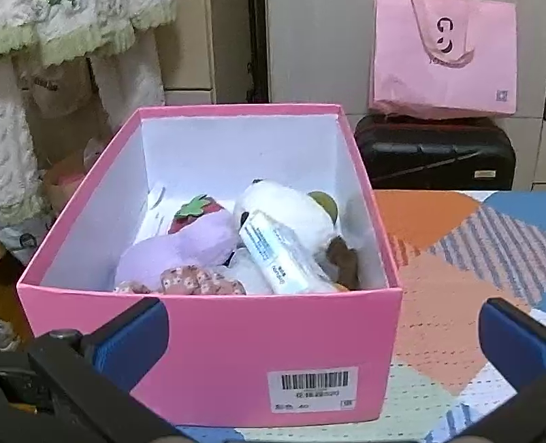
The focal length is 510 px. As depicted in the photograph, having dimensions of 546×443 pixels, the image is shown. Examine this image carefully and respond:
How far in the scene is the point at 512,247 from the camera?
1.465 ft

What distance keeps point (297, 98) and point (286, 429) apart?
0.991 meters

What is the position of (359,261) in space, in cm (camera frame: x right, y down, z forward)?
(6.3, 3.0, 37.0)

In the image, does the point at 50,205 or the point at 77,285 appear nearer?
the point at 77,285

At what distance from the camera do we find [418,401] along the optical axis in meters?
0.307

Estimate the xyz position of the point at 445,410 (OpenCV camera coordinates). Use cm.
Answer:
(10.8, 12.3, 29.8)

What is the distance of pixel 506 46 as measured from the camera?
3.130 feet

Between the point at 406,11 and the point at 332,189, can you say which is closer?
the point at 332,189

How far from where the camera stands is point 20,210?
0.942 m

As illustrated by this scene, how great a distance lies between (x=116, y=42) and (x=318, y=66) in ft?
1.536

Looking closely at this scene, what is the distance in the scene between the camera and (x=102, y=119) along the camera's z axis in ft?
4.539

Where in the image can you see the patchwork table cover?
(538,269)

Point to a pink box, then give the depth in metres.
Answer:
[212, 344], 0.254 metres

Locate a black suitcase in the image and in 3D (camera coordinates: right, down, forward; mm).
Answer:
(436, 153), at (333, -137, 993)

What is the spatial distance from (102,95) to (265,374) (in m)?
1.115

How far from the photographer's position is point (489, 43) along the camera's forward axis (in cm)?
96.1

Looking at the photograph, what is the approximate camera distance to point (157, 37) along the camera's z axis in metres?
1.263

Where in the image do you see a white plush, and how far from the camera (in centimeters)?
[286,208], 39.3 centimeters

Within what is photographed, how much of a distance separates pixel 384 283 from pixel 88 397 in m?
0.223

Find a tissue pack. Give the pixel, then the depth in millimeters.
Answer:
[283, 262], 320 millimeters

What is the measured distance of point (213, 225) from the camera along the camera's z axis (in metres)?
0.366

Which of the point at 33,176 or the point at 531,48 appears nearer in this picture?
the point at 33,176

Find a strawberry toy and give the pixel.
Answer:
(198,211)
